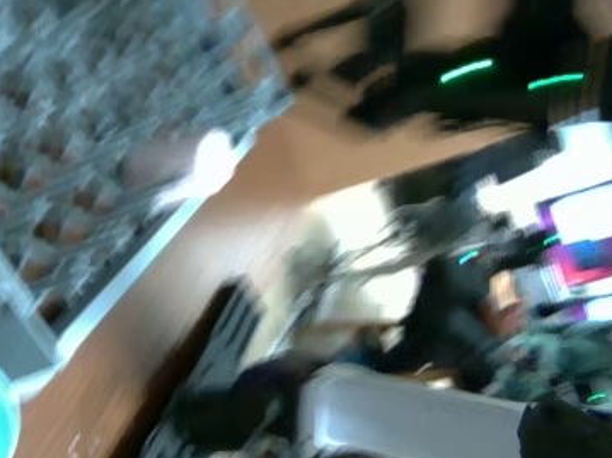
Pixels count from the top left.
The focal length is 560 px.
> I'm wondering how far the point at (x=232, y=319) is from the point at (x=152, y=148).
[A] 3 inches
[B] 6 inches
[C] 4 inches
[D] 9 inches
D
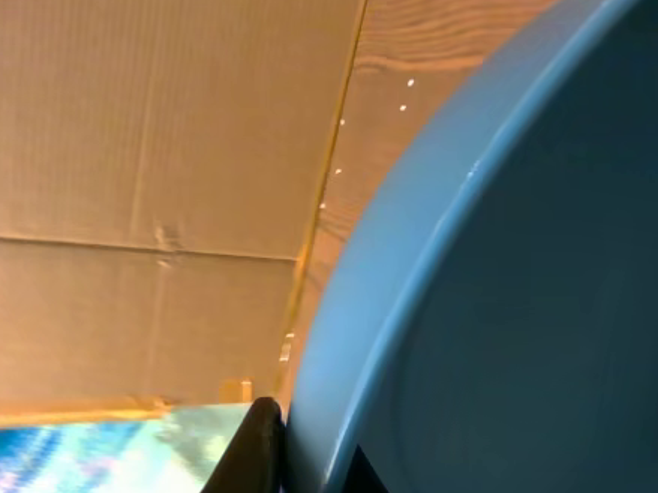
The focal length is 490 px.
> I'm wondering how far the point at (x=492, y=96) is from the point at (x=47, y=427).
[A] 13 inches
[B] 26 inches
B
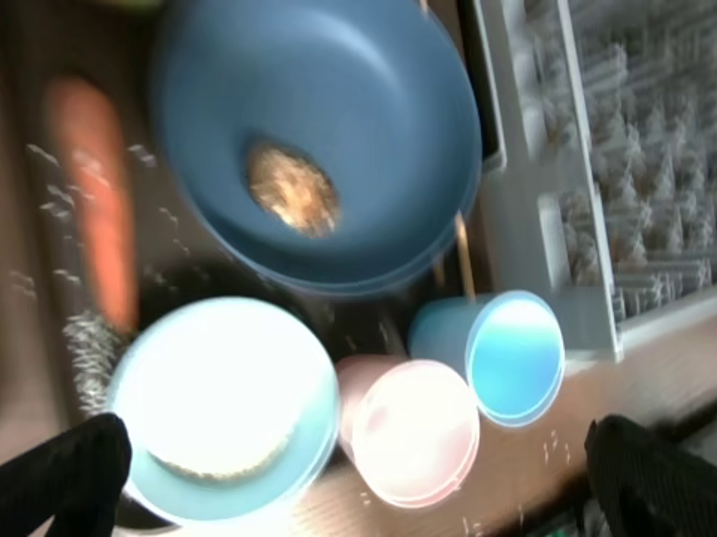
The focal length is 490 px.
> I'm wondering how far the point at (x=566, y=305) is from the point at (x=73, y=136).
[A] 3 inches
[B] 13 inches
[C] 6 inches
[D] 27 inches
B
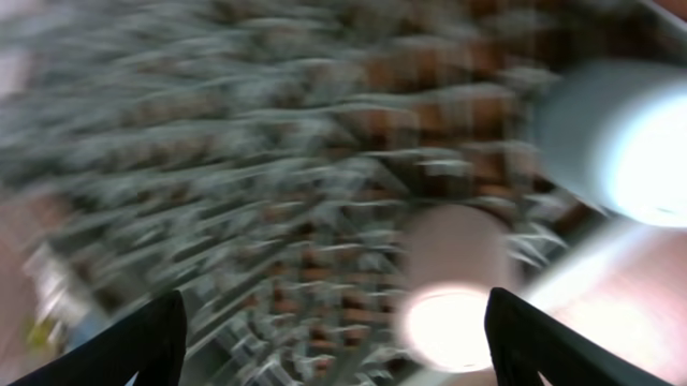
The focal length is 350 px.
> I'm wondering how far the point at (x=483, y=214) is from the point at (x=33, y=69).
[A] 13 inches
[B] 18 inches
B
